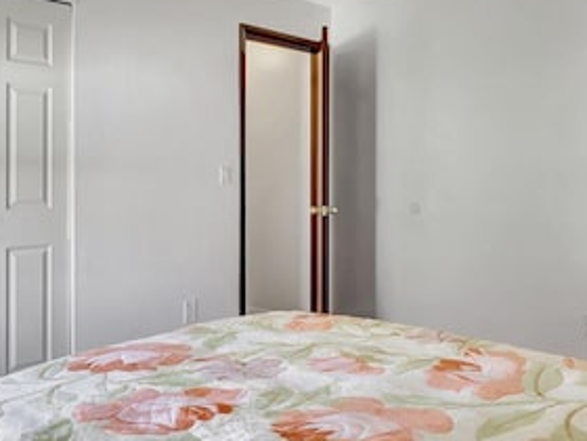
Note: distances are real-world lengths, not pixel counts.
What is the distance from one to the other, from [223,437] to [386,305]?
122 inches

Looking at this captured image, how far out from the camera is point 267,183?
16.7ft

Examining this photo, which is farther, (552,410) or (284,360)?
(284,360)

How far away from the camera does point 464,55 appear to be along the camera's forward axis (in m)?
3.79

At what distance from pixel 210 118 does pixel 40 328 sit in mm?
1552

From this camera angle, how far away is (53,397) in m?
1.48

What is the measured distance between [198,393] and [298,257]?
3.22m

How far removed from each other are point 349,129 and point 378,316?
1.34m

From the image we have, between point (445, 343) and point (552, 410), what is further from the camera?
point (445, 343)

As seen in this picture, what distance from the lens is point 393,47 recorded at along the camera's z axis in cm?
414

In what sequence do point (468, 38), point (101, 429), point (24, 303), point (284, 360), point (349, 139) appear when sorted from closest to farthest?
point (101, 429), point (284, 360), point (24, 303), point (468, 38), point (349, 139)

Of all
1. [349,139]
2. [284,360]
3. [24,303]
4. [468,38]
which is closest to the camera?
[284,360]

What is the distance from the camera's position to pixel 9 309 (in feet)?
9.30

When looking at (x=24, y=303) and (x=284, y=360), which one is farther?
(x=24, y=303)

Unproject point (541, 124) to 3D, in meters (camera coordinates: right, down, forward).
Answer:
(1.38, -0.55, 3.53)

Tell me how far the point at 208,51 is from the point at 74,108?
99 centimetres

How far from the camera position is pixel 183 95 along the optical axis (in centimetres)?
352

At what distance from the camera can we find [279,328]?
2.20 m

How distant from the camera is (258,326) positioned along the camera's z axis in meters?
2.22

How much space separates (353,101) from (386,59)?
400 millimetres

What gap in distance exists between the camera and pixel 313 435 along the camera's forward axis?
1.32 m

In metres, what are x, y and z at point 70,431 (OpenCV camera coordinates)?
(-0.49, 0.45, 1.32)

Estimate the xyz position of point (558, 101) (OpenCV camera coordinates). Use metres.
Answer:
(1.45, -0.67, 3.45)
